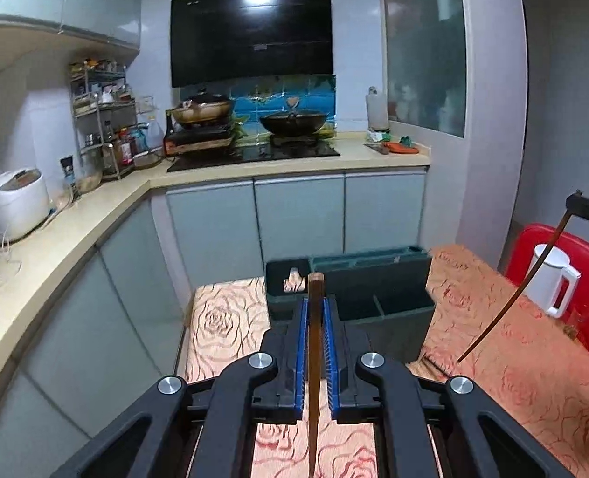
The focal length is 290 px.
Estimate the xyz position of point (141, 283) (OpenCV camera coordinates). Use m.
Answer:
(-0.560, 0.164, 0.933)

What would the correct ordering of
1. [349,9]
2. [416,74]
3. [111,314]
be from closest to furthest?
[111,314] < [416,74] < [349,9]

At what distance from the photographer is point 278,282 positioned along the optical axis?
368 millimetres

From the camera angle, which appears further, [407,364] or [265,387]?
[407,364]

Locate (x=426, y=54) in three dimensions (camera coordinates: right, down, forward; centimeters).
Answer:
(56.7, -81.4, 97.7)

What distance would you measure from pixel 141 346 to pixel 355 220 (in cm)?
99.1

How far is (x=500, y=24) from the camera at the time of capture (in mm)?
610

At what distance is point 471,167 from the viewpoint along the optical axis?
34.30 inches

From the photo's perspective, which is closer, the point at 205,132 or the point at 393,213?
the point at 205,132

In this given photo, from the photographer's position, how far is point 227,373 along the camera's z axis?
0.242 feet

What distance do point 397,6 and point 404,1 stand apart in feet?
0.273

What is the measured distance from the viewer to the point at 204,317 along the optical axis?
0.501 m

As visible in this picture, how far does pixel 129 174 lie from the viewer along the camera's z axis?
1193mm

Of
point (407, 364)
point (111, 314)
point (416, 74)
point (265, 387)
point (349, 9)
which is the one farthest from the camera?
point (349, 9)

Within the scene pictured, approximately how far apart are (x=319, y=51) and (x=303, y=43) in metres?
0.094

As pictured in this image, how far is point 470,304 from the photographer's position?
46.8 centimetres

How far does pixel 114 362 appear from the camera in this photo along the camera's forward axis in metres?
0.648

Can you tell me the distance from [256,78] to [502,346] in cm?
157.4

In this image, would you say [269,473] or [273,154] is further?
[273,154]

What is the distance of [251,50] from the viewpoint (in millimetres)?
1214

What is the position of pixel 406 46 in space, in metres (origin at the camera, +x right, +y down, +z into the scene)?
(0.545, -0.959, 1.115)

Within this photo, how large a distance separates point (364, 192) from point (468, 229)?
18.16 inches

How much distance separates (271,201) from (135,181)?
58.2 cm
